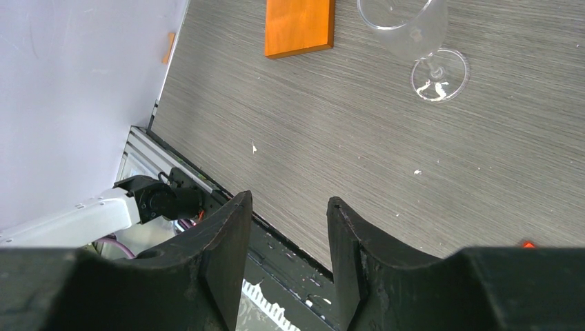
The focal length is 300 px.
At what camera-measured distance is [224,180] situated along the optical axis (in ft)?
1.892

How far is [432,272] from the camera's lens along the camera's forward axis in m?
0.043

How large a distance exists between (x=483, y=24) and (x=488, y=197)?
20.4 cm

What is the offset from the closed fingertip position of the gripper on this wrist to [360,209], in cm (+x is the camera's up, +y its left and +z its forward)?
(-4.4, -9.8, 27.7)

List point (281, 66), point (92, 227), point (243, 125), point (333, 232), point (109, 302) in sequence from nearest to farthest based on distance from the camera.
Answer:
point (109, 302) → point (333, 232) → point (92, 227) → point (281, 66) → point (243, 125)

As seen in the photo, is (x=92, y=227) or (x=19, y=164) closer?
(x=92, y=227)

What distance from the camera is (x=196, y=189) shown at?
1.972ft

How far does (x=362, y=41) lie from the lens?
430 mm

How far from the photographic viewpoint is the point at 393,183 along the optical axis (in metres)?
0.402

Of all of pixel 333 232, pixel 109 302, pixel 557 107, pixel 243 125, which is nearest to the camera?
pixel 109 302

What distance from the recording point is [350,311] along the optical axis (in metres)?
0.086

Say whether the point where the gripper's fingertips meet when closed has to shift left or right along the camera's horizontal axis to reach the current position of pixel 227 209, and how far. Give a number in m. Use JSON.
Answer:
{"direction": "left", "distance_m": 0.023}

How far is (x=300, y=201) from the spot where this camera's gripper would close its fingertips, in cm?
33.5

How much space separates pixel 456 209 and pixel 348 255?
1.073ft

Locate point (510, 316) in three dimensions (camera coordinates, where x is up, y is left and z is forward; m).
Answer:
(-0.015, -0.022, 0.030)

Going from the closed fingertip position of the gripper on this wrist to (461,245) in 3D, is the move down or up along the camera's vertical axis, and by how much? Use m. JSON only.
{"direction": "down", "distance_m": 0.078}

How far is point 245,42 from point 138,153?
1.310 feet

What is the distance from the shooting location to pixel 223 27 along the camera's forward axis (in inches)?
23.17

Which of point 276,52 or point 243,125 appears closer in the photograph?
point 276,52

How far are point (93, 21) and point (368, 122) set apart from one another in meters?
0.591

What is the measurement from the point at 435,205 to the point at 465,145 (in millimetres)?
82

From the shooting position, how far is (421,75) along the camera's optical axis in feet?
1.262

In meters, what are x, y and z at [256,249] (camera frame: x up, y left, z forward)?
(-0.148, 0.066, 0.528)

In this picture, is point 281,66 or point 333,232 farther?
point 281,66

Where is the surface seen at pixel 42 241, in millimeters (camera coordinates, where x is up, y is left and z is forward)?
(-98, 330, 386)

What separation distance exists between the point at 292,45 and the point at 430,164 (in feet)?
0.901

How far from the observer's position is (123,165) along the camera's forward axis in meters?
0.773
